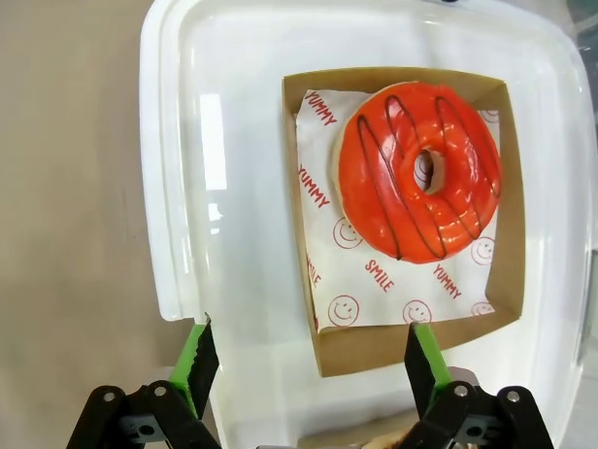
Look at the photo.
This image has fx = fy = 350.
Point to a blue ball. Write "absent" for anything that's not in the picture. absent
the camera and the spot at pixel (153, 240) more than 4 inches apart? Yes.
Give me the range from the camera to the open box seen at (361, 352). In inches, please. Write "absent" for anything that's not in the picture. Roughly 7.0 inches from the viewpoint.
